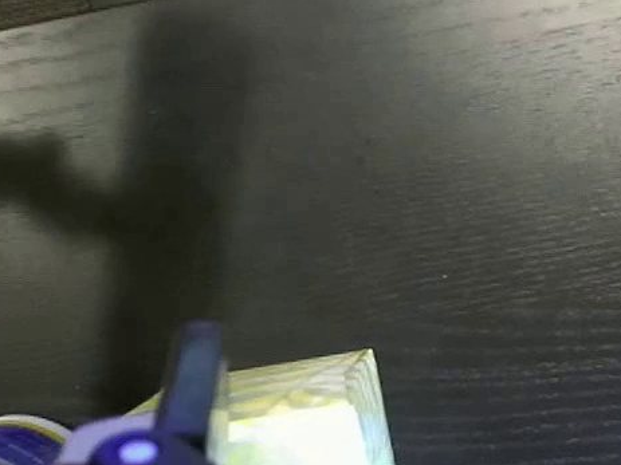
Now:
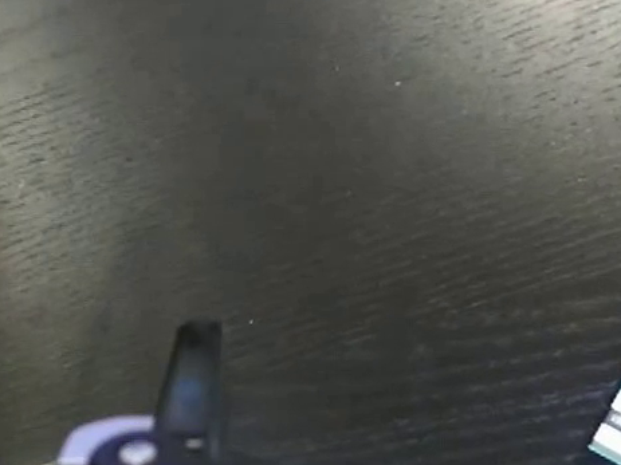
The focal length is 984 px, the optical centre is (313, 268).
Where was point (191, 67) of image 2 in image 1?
[427, 79]
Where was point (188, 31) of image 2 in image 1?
[429, 52]
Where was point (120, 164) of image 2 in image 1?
[360, 144]
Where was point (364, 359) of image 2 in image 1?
[527, 315]
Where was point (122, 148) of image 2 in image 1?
[364, 132]
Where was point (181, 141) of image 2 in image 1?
[411, 134]
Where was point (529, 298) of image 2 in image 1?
out of view
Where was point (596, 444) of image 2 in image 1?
out of view
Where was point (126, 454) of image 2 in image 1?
on the gripper
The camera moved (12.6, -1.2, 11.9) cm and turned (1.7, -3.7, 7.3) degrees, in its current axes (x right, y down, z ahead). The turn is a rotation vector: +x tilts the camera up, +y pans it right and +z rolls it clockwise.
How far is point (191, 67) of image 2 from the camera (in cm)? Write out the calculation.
Same point in image 1: (427, 79)
Lens distortion: small
Corrected for the turn = (427, 79) rotated by (-1.7, 3.7, -7.3) degrees = (468, 90)
Parallax in x = 468 - 191 = 277 px
Pixels from centre = 468 - 313 = 155 px
Depth = (focal length · move right - pixels from centre · move ahead) / parallax = (984 · 12.6 - 155 · 11.9) / 277 = (12398.4 - 1844.5) / 277 = 10553.9 / 277 = 38.1 cm
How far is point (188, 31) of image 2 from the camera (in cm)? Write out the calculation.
Same point in image 1: (429, 52)
Lens distortion: small
Corrected for the turn = (429, 52) rotated by (-1.7, 3.7, -7.3) degrees = (466, 64)
Parallax in x = 466 - 188 = 278 px
Pixels from centre = 466 - 313 = 153 px
Depth = (focal length · move right - pixels from centre · move ahead) / parallax = (984 · 12.6 - 153 · 11.9) / 278 = (12398.4 - 1820.7) / 278 = 10577.7 / 278 = 38.0 cm
